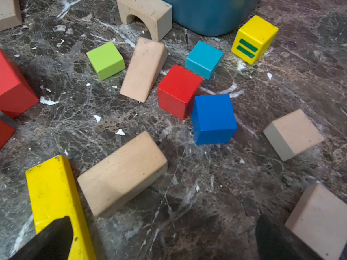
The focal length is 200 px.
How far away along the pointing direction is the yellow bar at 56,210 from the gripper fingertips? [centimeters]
Still 4 cm.

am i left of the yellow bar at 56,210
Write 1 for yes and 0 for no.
0

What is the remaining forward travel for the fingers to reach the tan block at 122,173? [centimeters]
4 cm forward.

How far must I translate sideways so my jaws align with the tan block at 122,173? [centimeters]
About 3 cm left.

